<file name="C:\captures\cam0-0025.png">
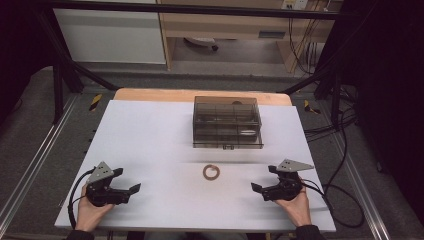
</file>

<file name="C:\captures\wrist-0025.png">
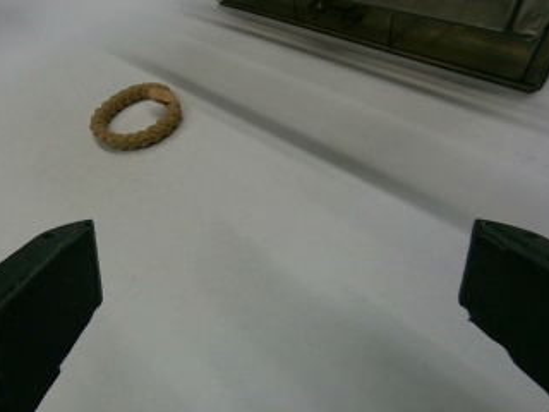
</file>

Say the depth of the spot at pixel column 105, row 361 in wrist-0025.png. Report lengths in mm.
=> ~133 mm
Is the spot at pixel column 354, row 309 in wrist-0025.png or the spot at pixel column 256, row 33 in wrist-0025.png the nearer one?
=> the spot at pixel column 354, row 309 in wrist-0025.png
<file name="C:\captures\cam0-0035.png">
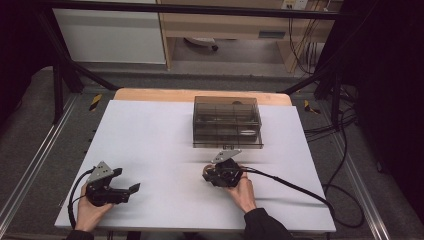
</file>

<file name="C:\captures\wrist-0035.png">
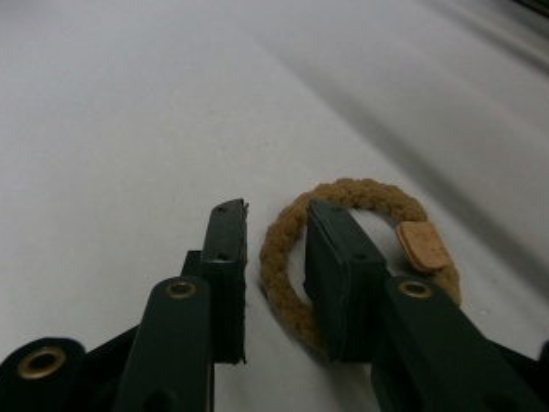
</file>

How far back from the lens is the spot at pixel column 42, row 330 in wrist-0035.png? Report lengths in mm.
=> ~112 mm
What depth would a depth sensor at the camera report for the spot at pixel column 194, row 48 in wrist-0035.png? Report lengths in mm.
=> ~169 mm
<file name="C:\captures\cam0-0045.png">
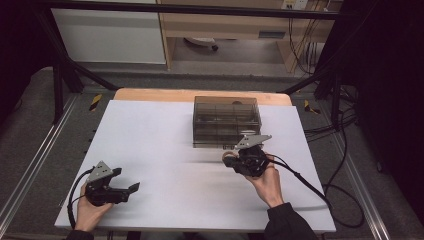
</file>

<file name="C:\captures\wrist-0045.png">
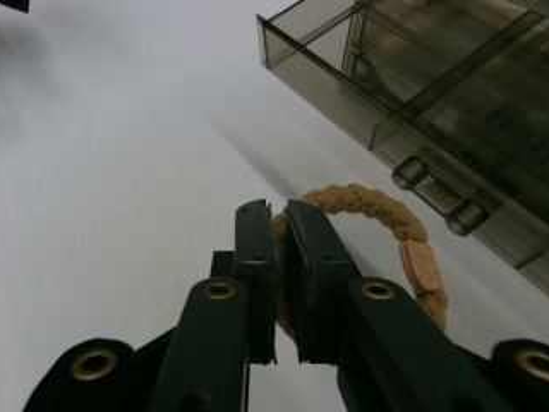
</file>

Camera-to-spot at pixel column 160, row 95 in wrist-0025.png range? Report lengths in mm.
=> ~219 mm
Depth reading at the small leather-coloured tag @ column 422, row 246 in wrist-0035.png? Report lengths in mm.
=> ~108 mm
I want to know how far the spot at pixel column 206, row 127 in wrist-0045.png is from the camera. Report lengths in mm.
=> ~269 mm
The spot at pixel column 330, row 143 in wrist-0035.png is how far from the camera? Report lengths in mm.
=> ~139 mm
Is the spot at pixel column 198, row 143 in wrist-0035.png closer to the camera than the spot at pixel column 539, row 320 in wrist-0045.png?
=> yes
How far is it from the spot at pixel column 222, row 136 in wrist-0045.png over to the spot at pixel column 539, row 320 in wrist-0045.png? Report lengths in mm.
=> ~213 mm
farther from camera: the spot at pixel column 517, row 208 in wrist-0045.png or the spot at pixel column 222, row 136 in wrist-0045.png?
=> the spot at pixel column 222, row 136 in wrist-0045.png
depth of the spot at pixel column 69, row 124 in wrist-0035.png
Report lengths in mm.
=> ~153 mm
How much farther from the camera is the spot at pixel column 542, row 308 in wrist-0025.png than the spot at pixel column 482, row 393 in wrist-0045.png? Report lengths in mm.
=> 25 mm
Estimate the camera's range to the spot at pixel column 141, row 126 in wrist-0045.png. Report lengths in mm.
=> ~272 mm
